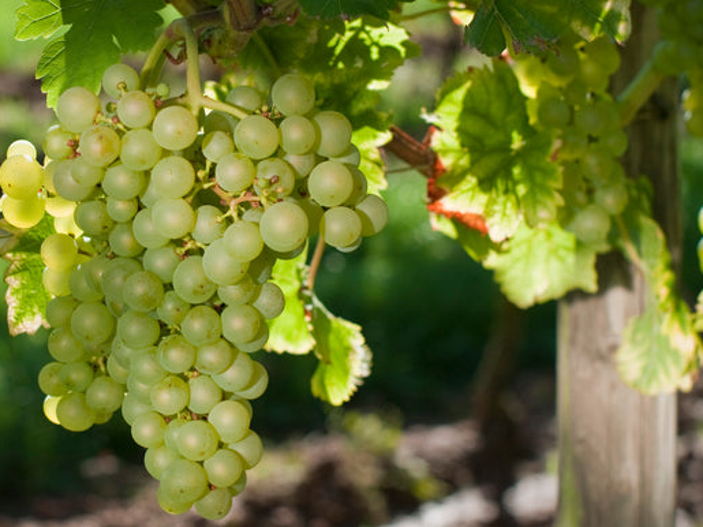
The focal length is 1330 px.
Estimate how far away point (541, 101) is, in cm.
58.2
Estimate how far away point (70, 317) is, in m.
0.494
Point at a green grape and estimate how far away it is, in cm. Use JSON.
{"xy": [284, 227], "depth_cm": 43.6}
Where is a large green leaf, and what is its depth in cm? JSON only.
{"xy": [493, 153], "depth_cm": 58.3}
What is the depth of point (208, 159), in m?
0.454
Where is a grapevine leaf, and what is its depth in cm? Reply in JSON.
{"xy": [662, 320], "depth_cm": 67.2}
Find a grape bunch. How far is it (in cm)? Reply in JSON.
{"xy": [179, 261], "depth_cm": 46.2}
